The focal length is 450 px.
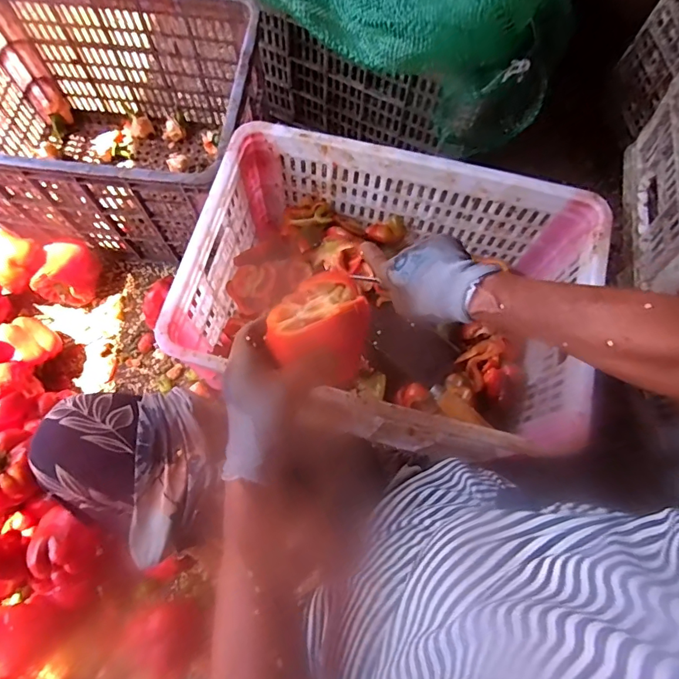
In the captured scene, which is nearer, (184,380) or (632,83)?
(184,380)

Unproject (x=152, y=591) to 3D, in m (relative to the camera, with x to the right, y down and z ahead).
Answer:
(-0.307, 0.413, 0.701)

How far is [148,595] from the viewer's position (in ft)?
2.29

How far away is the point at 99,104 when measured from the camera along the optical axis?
0.98 meters

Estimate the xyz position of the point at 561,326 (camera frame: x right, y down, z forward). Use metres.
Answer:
(0.189, -0.010, 0.404)

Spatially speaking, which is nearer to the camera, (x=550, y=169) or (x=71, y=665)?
(x=71, y=665)

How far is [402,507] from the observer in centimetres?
42.2

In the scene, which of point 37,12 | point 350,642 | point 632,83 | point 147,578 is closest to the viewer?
point 350,642

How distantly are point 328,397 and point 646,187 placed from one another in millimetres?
530

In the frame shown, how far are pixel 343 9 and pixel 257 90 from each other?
0.19 metres

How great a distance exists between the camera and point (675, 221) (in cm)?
56.1

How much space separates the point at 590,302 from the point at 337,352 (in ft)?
0.71

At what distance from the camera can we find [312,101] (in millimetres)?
936

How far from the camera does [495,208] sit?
2.233ft

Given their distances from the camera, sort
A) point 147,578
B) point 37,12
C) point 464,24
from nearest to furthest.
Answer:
point 464,24 < point 147,578 < point 37,12

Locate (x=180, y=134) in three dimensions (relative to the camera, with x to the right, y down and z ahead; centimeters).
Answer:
(-34.8, -44.1, 98.1)

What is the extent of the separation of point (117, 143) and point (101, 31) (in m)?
0.20

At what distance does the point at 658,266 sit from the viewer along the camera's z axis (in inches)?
22.59

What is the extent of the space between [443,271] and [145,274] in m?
0.65

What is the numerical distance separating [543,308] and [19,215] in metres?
0.87

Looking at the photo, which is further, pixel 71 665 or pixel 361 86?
pixel 361 86

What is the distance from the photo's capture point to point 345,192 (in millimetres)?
727

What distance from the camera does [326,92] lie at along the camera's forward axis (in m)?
0.90
